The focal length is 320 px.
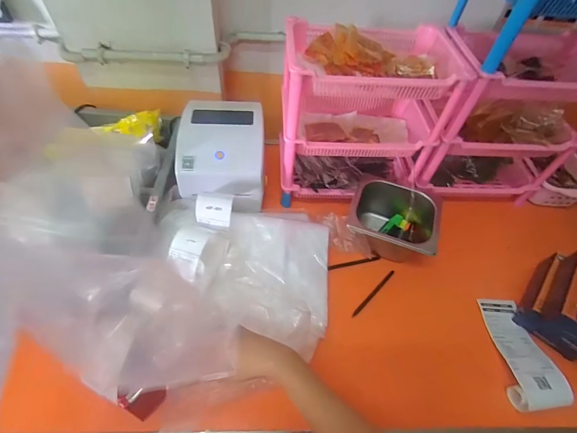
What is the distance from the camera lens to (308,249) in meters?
0.636

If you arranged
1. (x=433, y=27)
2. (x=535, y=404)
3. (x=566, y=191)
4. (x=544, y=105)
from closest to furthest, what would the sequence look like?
(x=535, y=404), (x=433, y=27), (x=544, y=105), (x=566, y=191)

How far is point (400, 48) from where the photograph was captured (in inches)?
25.48

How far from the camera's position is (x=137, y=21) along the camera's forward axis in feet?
2.187

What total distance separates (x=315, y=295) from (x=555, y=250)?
1.717ft

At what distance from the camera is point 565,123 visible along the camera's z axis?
0.649 metres

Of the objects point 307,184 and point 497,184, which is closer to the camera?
point 307,184

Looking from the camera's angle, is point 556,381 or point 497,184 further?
point 497,184

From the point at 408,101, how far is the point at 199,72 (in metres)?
0.521

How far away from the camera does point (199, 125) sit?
655 mm

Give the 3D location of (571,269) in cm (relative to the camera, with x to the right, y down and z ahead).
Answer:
(52.4, 9.8, 59.0)

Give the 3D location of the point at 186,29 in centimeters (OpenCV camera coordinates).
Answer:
(-21.5, -39.1, 66.7)

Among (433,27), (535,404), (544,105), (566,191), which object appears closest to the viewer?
(535,404)

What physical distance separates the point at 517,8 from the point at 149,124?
2.307 ft

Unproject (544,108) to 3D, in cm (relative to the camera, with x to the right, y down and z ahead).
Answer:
(53.8, -22.7, 66.8)

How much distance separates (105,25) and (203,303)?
60.9 cm

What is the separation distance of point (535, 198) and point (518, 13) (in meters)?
0.512

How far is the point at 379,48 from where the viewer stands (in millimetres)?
546

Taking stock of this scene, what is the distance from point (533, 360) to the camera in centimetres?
55.3

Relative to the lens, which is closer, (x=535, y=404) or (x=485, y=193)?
(x=535, y=404)

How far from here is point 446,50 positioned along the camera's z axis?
57.8 cm

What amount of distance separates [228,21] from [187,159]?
0.368 metres

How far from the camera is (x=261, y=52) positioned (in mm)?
809
